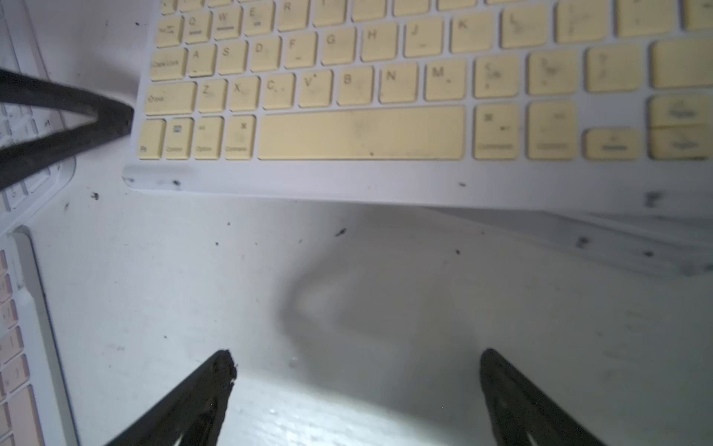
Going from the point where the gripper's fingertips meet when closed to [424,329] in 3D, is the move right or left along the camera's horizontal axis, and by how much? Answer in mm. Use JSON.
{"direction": "right", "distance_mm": 28}

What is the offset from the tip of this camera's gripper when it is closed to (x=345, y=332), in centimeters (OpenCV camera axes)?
(-0.5, -0.5, 1.5)

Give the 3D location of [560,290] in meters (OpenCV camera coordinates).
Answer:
(0.078, 0.025, 0.094)

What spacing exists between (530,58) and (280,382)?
15.3cm

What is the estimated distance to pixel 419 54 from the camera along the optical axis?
9.3cm

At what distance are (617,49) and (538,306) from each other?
83mm

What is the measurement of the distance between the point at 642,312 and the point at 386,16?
0.138 m

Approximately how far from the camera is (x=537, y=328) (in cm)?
9.5

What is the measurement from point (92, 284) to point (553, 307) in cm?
23.2

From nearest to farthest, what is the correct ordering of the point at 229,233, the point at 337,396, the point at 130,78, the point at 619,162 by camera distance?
the point at 619,162
the point at 337,396
the point at 229,233
the point at 130,78

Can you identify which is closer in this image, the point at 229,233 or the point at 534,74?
the point at 534,74

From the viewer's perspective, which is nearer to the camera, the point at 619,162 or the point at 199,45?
the point at 619,162

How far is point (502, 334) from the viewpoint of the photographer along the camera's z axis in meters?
0.097

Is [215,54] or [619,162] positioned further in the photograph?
[215,54]

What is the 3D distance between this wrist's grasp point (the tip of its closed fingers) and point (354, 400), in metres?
0.023

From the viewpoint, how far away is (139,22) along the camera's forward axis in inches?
6.44

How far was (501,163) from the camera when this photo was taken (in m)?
0.081

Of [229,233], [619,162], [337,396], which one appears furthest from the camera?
[229,233]

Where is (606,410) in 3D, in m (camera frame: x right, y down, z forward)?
(0.088, 0.062, 0.087)

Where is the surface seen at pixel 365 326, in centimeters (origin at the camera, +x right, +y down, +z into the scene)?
(0.5, 4.3, 10.8)

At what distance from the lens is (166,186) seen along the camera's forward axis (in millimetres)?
114

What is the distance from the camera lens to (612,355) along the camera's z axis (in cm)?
8.9

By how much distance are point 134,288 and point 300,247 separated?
10.0cm

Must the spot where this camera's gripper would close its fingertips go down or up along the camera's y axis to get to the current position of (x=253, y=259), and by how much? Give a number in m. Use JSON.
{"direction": "up", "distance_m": 0.033}

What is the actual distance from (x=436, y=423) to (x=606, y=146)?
4.20 inches

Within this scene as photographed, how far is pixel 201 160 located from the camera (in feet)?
0.362

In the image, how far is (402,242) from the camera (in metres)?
0.109
